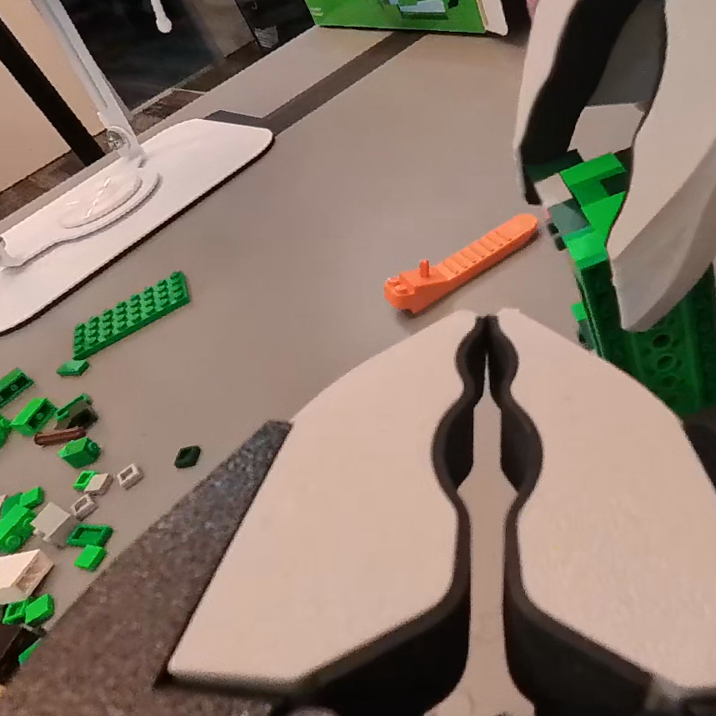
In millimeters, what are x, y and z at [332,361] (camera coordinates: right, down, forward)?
(-8, 2, 284)

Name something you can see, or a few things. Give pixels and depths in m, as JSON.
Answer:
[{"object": "white stand", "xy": [97, 205], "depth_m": 0.506}]

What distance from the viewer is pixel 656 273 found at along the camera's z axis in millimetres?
138

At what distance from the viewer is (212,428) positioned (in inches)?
11.25

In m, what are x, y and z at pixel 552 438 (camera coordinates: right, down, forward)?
(0.028, 0.011, 0.090)

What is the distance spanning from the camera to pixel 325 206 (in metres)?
0.390

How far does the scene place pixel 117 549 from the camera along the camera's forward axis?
0.259 m

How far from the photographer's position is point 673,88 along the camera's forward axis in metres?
0.125

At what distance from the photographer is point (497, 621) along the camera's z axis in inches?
6.73

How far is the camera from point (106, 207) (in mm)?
497

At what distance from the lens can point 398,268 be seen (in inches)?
12.29
